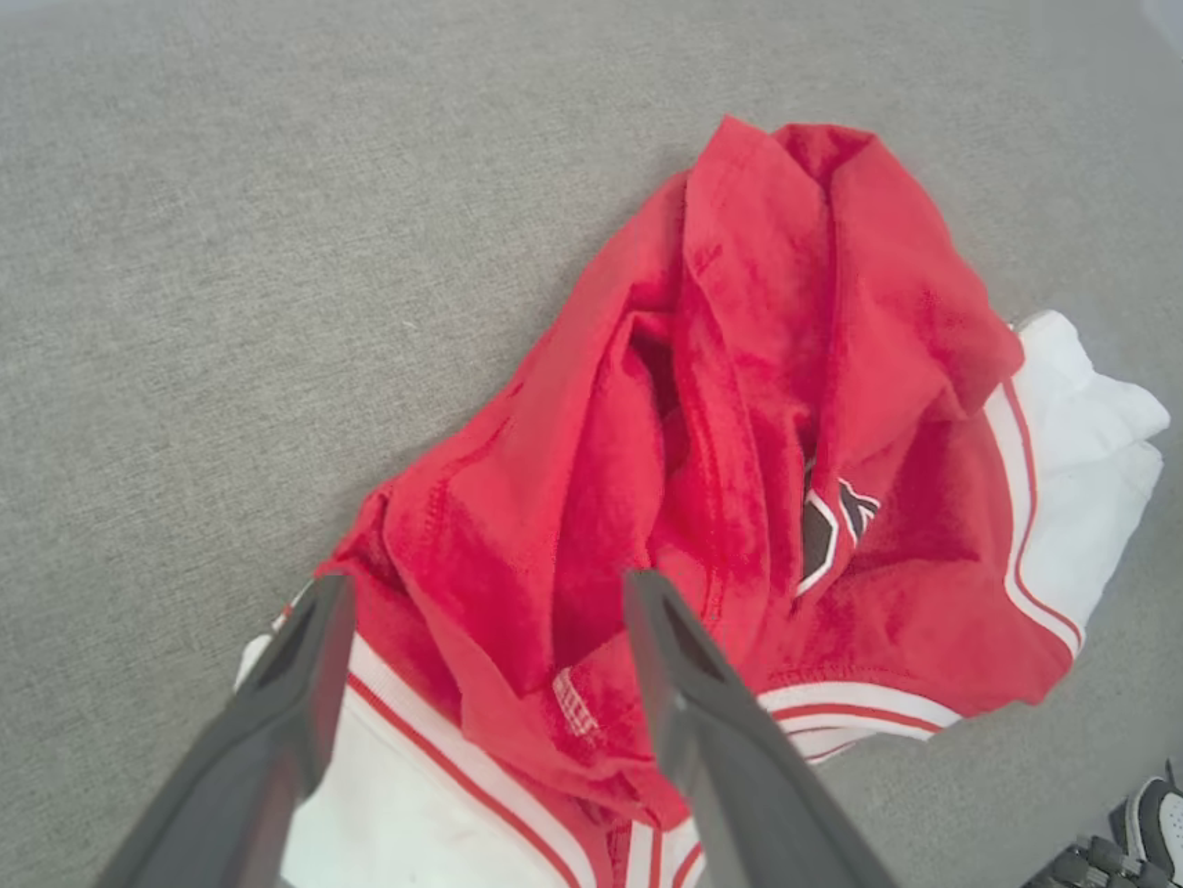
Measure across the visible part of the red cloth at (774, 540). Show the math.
Actual size ≈ 19.2 cm
Edge pixels: (554, 324), (939, 702)
Apparent size = √((939 − 554)² + (702 − 324)²) = 540 px
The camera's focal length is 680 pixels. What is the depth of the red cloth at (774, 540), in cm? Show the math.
Distance = focal length × actual size / apparent size = 680 × 19.2 / 540 = 24.2 cm
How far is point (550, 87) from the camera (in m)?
0.298
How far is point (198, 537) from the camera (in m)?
0.217
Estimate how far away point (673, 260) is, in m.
0.230
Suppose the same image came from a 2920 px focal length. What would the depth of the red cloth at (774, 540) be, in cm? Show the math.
Distance = focal length × actual size / apparent size = 2920 × 19.2 / 540 = 103.8 cm
